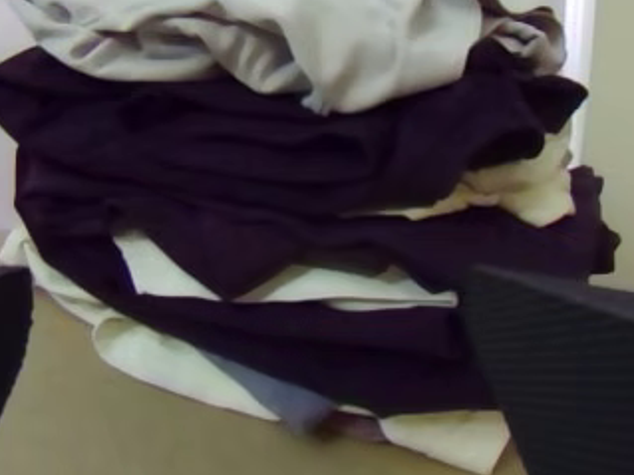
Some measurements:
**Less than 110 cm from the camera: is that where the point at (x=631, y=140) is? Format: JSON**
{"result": true}

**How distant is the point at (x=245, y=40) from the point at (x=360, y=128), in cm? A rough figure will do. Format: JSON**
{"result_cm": 7}

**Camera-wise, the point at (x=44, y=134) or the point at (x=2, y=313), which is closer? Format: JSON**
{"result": "point at (x=2, y=313)"}

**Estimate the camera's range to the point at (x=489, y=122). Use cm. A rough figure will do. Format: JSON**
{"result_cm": 25}

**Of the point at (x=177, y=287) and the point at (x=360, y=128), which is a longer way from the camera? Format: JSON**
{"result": "point at (x=177, y=287)"}

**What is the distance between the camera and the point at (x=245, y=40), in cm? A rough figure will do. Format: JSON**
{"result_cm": 29}

